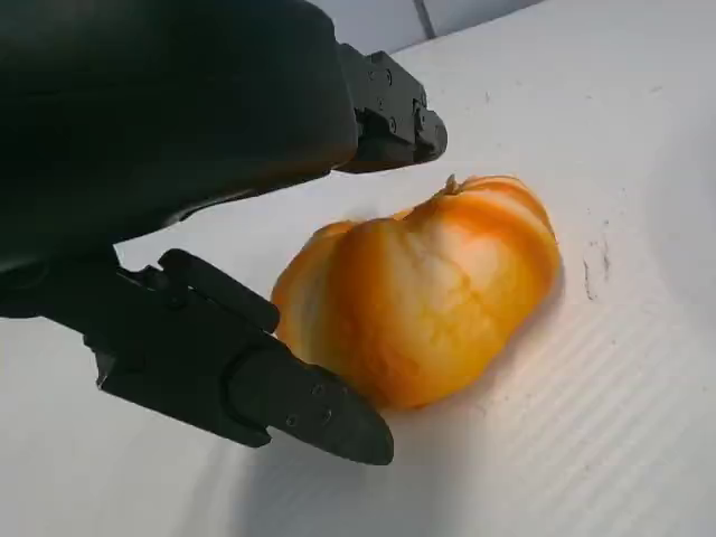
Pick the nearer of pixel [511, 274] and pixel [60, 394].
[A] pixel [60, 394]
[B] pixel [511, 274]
[B] pixel [511, 274]
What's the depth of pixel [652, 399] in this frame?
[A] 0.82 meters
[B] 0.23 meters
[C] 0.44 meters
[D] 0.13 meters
[D] 0.13 meters
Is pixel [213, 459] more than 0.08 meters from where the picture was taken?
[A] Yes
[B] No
[A] Yes
